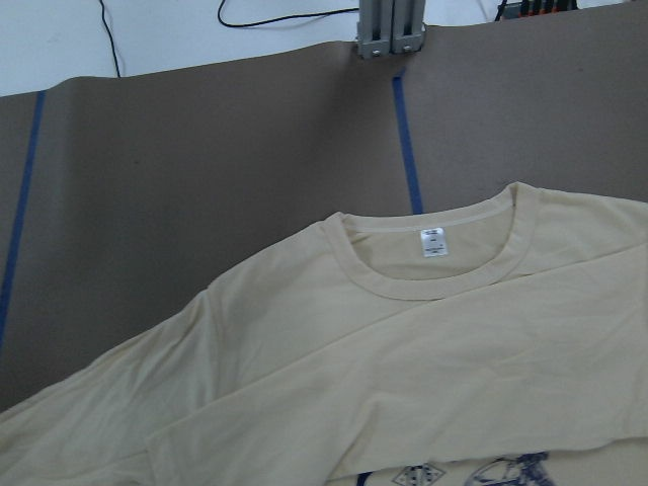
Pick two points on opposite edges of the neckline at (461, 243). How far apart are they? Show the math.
True size ≈ 17.5 cm
Edge pixels: (339, 264), (533, 231)
Size in the image = √((533 - 339)² + (264 - 231)²) = 197 px
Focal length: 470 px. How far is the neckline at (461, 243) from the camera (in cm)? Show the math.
Depth = focal length · true size / size in the image = 470 · 17.5 / 197 = 41.8 cm
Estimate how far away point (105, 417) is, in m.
0.395
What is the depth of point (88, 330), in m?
0.425
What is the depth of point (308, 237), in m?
0.436
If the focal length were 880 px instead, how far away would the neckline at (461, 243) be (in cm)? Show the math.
Depth = focal length · true size / size in the image = 880 · 17.5 / 197 = 78.2 cm
